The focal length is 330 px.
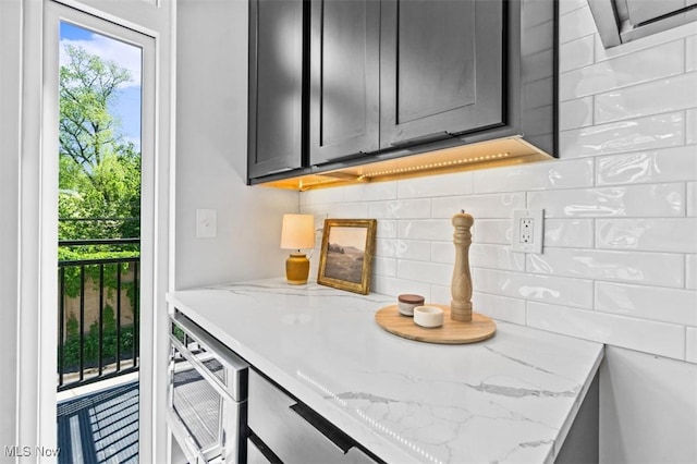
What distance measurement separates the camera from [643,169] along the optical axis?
80 cm

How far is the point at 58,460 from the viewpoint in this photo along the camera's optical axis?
1.33m

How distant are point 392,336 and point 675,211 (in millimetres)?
719

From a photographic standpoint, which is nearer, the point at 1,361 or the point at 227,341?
the point at 227,341

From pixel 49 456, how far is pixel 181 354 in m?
0.64

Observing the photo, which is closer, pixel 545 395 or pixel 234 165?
pixel 545 395

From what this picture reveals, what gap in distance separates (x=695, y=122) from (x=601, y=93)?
0.68 feet

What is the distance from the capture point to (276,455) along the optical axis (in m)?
0.77

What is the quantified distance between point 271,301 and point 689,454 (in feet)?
4.06

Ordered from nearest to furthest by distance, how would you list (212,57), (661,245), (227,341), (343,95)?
1. (661,245)
2. (227,341)
3. (343,95)
4. (212,57)

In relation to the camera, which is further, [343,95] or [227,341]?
[343,95]

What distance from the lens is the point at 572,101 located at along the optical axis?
916mm

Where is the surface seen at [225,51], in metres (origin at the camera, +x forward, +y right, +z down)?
(1.67, -0.61, -0.90)

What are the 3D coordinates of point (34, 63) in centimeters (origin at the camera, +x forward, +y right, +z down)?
(124, -117, -63)

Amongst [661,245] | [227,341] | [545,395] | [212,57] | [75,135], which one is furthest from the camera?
[212,57]

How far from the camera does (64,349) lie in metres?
1.36

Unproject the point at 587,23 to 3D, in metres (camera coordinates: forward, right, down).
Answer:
(0.89, 0.63, -0.55)

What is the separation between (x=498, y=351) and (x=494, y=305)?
28 centimetres

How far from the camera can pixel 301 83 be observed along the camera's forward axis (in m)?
1.34

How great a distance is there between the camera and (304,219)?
1.67 metres

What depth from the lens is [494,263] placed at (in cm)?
107

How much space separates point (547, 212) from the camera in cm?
95

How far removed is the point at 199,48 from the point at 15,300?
4.22 ft
